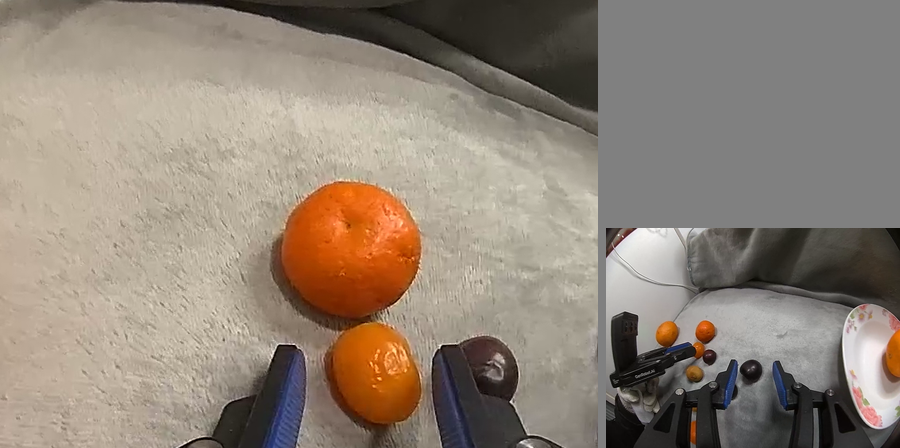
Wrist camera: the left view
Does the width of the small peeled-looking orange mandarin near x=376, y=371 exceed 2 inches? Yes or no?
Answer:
no
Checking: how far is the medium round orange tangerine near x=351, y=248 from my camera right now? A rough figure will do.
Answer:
5 inches
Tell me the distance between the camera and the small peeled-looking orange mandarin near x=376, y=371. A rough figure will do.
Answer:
5 inches
